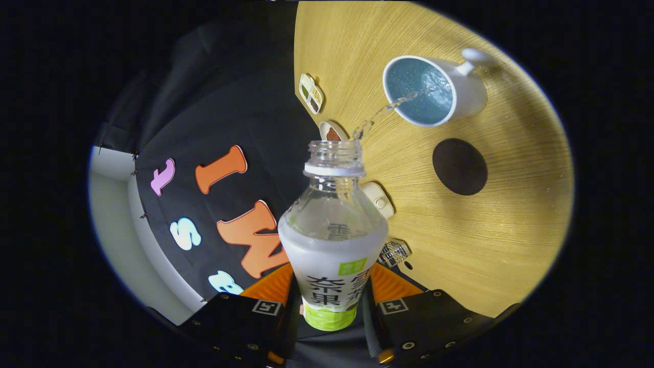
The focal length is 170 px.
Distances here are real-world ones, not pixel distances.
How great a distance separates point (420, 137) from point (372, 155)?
182mm

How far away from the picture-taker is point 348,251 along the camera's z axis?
0.074m

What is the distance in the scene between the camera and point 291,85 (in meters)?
0.728

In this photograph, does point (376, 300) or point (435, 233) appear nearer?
point (376, 300)

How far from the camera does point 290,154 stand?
2.363ft

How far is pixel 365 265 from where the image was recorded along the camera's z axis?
8.3 centimetres

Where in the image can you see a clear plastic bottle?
[332, 225]

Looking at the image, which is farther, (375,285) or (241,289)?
(241,289)

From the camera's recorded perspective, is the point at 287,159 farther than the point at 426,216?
Yes

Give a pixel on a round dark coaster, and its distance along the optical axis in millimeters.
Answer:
(459,166), 206 millimeters

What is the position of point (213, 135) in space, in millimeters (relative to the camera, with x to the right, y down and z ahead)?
(-619, -330, 672)

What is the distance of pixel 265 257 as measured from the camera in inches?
26.42

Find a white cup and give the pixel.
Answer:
[434, 89]

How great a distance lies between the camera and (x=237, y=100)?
684 mm

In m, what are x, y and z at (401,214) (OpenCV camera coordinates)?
(0.203, 0.079, 0.450)

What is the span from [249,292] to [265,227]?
65.1 cm

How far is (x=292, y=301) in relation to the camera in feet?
0.282

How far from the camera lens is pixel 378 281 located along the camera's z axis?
100mm

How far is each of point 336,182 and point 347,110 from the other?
0.405 meters

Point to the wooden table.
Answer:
(511, 214)

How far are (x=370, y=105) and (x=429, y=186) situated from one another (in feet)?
0.769

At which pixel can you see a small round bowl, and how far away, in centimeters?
[331, 133], 55.3 centimeters
